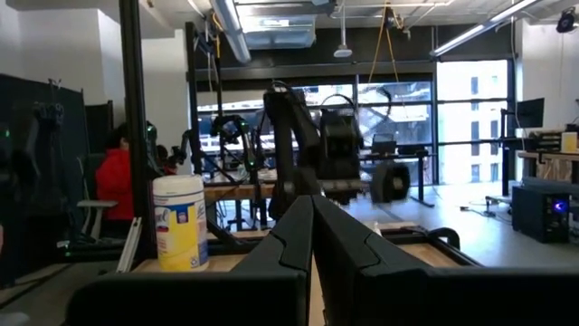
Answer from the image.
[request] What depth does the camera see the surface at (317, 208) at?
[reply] around 9cm
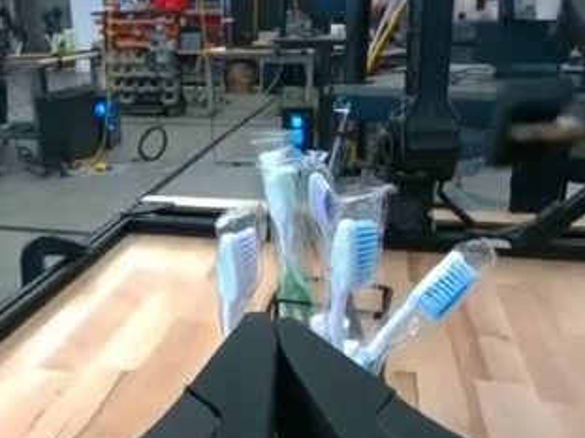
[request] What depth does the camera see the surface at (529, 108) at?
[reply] around 41cm
